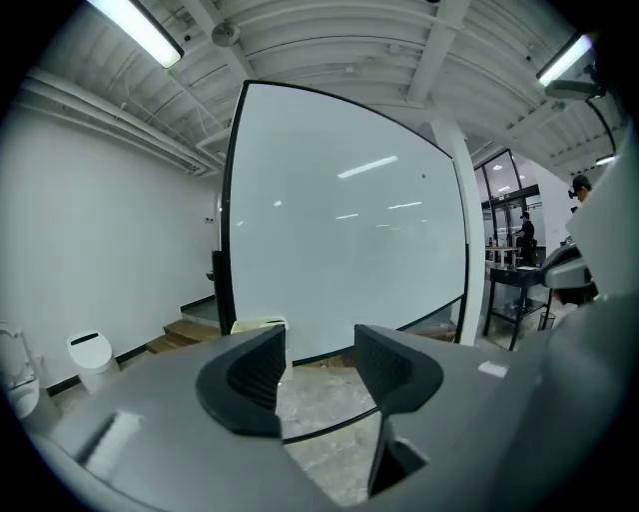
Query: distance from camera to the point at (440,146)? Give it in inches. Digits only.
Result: 48.0
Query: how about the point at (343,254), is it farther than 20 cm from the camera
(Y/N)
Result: Y
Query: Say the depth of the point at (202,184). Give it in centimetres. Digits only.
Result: 219.8
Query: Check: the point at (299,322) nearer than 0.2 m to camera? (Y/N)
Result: N
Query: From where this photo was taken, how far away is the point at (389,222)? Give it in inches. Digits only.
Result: 18.8
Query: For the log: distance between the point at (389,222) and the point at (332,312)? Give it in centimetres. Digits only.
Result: 34.4
